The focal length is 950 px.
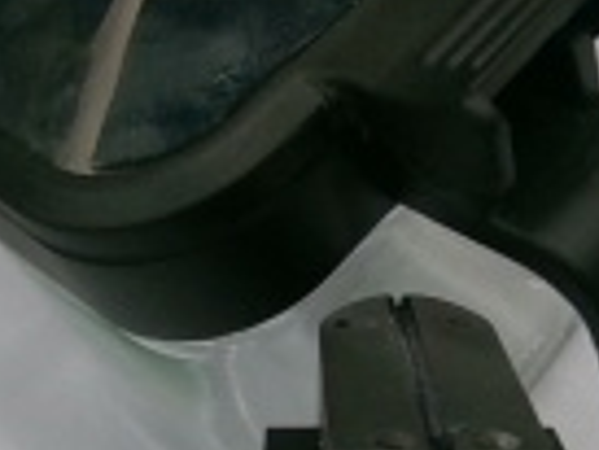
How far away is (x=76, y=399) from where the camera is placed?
18.0 centimetres

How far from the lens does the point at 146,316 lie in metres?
0.103

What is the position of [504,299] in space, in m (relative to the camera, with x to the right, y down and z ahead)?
(0.036, 0.013, 0.166)

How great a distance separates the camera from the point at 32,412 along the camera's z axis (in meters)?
0.181

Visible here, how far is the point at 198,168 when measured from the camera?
0.092m

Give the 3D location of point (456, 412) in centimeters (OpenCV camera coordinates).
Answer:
(1.4, 1.6, 8.1)

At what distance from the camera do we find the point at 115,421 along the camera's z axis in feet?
0.571

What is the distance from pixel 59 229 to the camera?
94 mm

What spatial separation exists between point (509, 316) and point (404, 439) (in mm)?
91

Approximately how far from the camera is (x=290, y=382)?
0.553 feet

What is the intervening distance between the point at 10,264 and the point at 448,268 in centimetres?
9.6

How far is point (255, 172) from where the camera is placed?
92 mm

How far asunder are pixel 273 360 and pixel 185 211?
3.35 inches

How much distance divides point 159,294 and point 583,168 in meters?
0.045

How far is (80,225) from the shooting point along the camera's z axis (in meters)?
0.093

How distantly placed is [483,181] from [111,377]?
0.120 metres

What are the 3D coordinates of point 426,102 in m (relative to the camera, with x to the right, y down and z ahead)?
(0.010, -0.010, 0.077)
